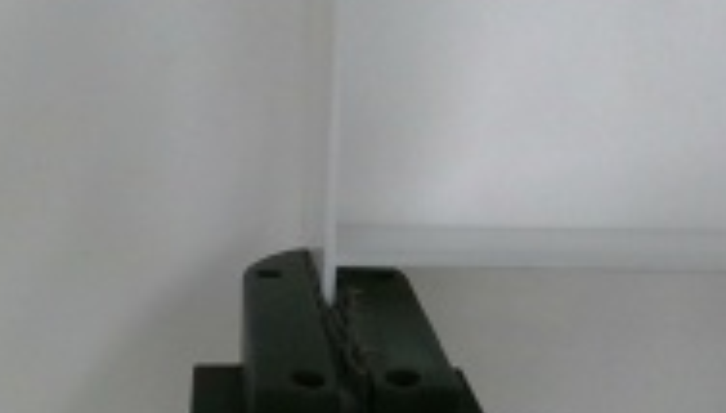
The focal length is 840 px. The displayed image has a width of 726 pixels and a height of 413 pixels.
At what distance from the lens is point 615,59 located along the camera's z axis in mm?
169

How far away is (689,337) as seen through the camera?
0.173 metres

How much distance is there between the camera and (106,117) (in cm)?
16.1

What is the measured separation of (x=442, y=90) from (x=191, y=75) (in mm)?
48

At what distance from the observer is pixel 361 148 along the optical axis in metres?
0.165

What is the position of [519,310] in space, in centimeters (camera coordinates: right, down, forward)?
(3.0, 2.1, 17.0)

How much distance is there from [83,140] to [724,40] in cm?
12.4

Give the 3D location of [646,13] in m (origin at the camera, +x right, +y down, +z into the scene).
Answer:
(0.052, -0.035, 0.168)

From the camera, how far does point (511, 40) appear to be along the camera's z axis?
165 mm

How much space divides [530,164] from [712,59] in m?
0.038

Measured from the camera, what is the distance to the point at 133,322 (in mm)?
164

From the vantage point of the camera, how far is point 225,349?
0.549 ft

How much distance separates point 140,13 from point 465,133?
66 mm

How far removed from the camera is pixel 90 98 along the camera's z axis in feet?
0.525

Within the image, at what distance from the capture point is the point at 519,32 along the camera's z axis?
0.165 m

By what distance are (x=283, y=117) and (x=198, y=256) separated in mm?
32

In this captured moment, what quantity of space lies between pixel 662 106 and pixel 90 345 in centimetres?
12.1

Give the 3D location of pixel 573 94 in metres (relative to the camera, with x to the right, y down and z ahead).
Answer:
(0.039, -0.021, 0.169)
